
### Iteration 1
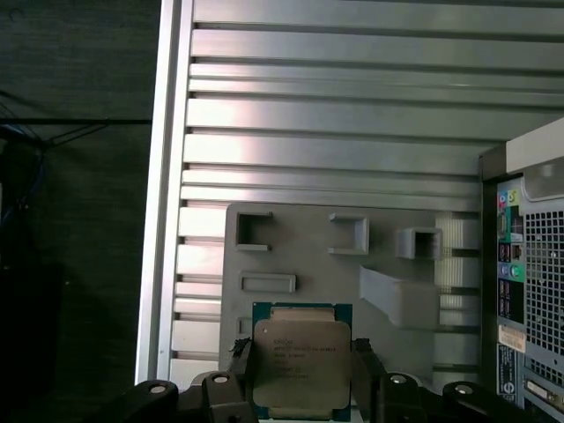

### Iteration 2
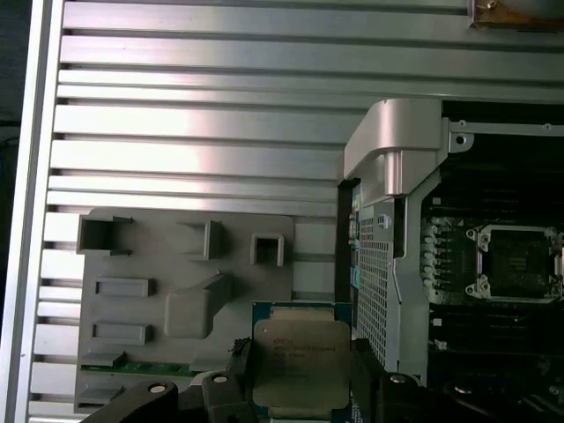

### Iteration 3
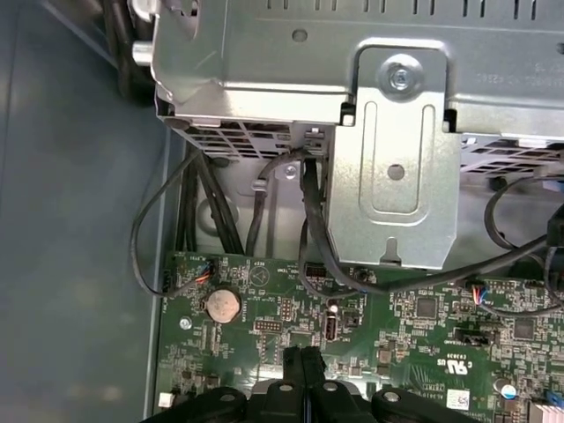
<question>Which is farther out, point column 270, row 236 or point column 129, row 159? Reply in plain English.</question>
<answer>That would be point column 270, row 236.</answer>
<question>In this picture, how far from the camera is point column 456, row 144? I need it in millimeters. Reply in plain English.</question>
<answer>Depth: 132 mm.</answer>
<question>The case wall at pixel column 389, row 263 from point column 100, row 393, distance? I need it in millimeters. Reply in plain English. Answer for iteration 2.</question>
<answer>roughly 313 mm</answer>
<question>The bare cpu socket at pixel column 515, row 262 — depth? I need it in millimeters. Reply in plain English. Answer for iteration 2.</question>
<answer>341 mm.</answer>
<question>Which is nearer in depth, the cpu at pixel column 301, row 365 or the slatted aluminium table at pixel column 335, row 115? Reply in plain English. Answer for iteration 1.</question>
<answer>The nearer one is the cpu.</answer>
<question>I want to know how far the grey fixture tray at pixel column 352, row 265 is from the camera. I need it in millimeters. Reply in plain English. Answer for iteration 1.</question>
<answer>360 mm, roughly.</answer>
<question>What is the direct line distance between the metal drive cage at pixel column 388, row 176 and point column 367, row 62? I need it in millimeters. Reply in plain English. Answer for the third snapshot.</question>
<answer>Just about 45 mm.</answer>
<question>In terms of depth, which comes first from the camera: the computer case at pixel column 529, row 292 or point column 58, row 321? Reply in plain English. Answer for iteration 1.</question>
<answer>The computer case at pixel column 529, row 292 is nearer.</answer>
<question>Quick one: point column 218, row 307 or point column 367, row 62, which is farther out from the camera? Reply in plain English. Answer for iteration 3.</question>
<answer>That's point column 218, row 307.</answer>
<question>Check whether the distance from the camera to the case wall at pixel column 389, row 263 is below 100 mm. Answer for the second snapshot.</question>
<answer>no</answer>
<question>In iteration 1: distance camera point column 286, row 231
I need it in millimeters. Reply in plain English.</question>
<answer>About 364 mm.</answer>
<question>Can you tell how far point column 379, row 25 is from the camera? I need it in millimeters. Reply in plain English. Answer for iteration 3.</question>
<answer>134 mm or so.</answer>
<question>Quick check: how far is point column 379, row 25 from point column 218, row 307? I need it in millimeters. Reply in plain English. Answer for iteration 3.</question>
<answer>About 168 mm.</answer>
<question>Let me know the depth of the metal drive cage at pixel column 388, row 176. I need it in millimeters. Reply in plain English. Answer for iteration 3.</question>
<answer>That's 133 mm.</answer>
